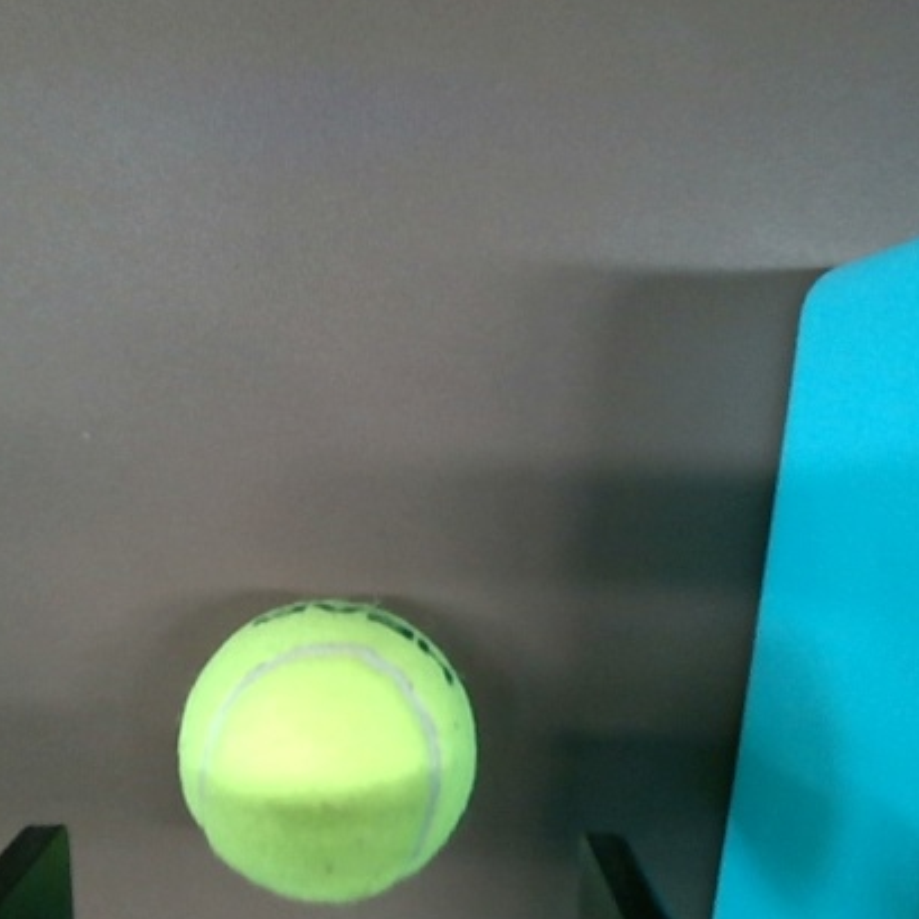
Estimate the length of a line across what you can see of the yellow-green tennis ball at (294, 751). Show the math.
Actual size ≈ 6.0 cm
Opposite edges: (180, 751), (475, 751)
Size in the image = 475 − 180 = 295 px
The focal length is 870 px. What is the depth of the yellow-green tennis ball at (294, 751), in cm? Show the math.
Distance from the camera = focal length × actual size / size in the image = 870 × 6.0 / 295 = 17.7 cm
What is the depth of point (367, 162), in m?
0.20
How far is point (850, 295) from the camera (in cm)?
19.1
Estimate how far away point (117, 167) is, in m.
0.20
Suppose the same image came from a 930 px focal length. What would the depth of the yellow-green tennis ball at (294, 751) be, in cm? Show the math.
Distance from the camera = focal length × actual size / size in the image = 930 × 6.0 / 295 = 18.9 cm
